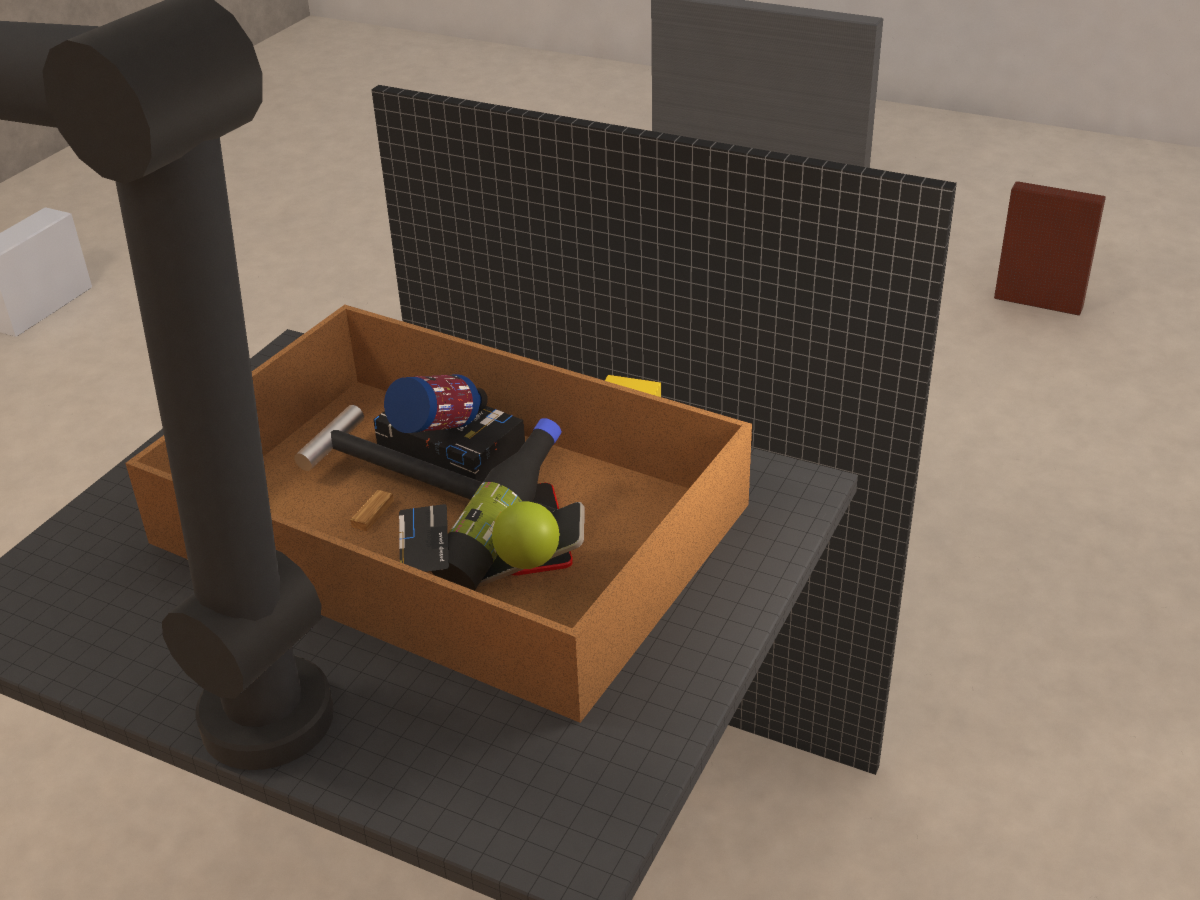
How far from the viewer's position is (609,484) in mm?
1714

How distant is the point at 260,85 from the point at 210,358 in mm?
221

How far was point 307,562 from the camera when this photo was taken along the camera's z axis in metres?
1.501

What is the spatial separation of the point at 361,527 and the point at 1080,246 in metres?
2.514

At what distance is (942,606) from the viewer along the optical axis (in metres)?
2.787

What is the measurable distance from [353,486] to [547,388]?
271 millimetres

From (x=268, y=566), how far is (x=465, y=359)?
0.576 metres

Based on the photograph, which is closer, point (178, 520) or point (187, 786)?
point (178, 520)

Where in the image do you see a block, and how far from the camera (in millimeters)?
(372, 510), 1664 millimeters

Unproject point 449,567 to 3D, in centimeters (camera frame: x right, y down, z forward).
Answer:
(-16.6, 12.9, 152.3)

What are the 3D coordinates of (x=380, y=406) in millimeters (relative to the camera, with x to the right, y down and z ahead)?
(-296, -59, 1867)

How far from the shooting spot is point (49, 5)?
4.549 meters

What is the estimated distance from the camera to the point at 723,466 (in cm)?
156.3

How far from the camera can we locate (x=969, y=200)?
166.44 inches

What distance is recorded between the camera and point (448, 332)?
2.319m

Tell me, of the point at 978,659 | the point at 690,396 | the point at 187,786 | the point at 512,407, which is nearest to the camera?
the point at 512,407

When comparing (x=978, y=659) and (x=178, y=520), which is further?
(x=978, y=659)

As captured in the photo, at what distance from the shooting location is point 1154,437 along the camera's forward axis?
3224 millimetres

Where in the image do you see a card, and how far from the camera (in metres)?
[424, 538], 1.534 metres
